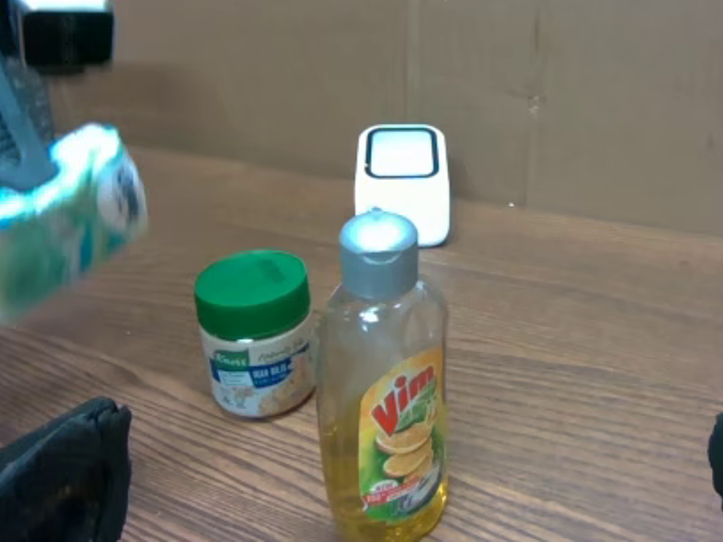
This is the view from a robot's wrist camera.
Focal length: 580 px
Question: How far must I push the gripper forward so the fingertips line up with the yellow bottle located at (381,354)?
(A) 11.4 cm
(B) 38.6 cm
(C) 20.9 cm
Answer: A

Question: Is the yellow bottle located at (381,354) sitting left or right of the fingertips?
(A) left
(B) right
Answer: A

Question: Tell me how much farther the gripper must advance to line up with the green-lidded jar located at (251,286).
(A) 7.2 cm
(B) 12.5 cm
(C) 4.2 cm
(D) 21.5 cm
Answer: D

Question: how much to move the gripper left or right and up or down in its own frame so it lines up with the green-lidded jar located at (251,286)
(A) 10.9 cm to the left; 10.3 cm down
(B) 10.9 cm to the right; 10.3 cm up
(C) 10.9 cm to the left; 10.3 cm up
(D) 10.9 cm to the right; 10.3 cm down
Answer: A

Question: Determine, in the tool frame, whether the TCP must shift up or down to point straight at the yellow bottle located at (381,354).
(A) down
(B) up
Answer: A

